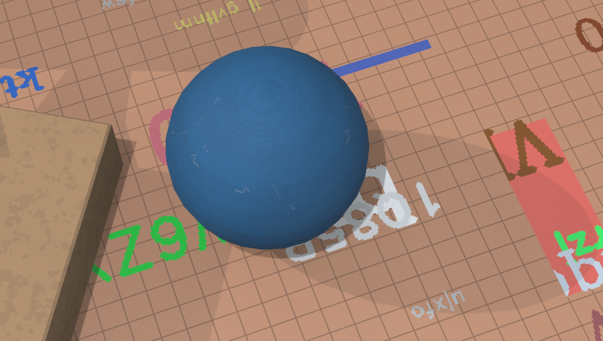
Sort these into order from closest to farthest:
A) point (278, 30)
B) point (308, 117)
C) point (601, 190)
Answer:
point (308, 117) < point (601, 190) < point (278, 30)

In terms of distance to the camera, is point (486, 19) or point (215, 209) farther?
point (486, 19)

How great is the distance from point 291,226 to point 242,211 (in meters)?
0.015

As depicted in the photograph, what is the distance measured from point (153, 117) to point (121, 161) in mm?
21

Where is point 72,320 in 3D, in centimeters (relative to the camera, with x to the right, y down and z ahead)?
(-6.9, 4.5, 35.6)

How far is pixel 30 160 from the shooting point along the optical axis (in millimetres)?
356

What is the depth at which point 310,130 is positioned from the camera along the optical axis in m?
0.328

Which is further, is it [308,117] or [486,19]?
[486,19]

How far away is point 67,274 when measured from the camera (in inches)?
13.49

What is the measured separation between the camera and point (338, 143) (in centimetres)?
33.3

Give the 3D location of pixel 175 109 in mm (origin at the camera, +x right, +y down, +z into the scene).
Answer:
(-37, -18, 346)

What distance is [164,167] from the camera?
1.269ft

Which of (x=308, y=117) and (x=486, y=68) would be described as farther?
(x=486, y=68)

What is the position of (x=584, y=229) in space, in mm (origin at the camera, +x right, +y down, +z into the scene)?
(90, 19, 376)

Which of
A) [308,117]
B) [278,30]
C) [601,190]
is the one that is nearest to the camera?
[308,117]

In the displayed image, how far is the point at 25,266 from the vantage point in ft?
1.118

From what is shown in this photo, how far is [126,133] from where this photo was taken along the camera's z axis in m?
0.392

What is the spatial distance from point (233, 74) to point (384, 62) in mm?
85

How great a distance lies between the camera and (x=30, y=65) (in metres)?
0.405

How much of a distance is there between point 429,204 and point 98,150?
0.106 m

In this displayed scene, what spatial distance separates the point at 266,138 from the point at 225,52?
90 mm

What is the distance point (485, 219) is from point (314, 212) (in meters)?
0.069

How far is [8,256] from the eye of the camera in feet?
1.122
